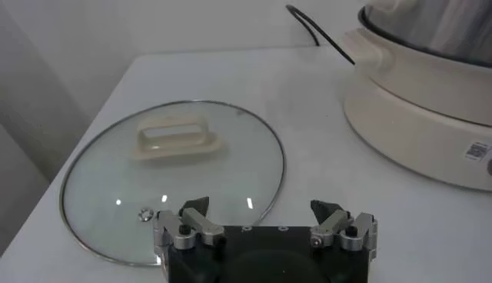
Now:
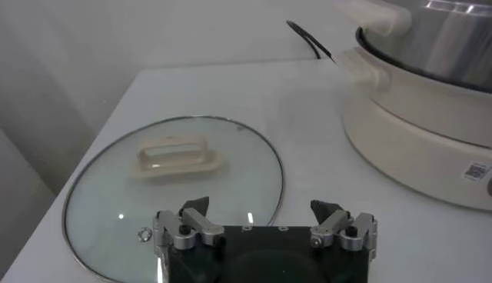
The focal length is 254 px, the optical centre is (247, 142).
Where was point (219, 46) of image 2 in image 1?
[217, 32]
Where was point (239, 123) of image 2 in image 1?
[239, 108]
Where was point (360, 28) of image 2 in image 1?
[363, 9]
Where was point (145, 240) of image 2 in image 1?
[146, 220]
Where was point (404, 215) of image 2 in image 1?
[405, 196]
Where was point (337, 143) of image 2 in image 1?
[337, 127]
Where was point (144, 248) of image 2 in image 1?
[144, 229]
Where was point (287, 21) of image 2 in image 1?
[287, 6]
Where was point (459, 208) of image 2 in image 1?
[459, 189]
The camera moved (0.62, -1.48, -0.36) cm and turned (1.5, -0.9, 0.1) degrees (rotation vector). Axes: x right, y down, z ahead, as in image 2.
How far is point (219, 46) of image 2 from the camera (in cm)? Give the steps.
Match in image 1: (217, 32)
Lens distortion: small
Corrected for the turn = (217, 32) rotated by (-1.5, 0.9, -0.1) degrees = (221, 40)
Disparity in y = 40 - 46 = -6 px, too small to triangulate
Depth ≈ 60.9 cm
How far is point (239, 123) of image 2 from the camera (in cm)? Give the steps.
Match in image 1: (239, 108)
Lens distortion: small
Corrected for the turn = (239, 108) rotated by (-1.5, 0.9, -0.1) degrees = (243, 115)
Disparity in y = 115 - 123 = -8 px, too small to triangulate
Depth ≈ 43.6 cm
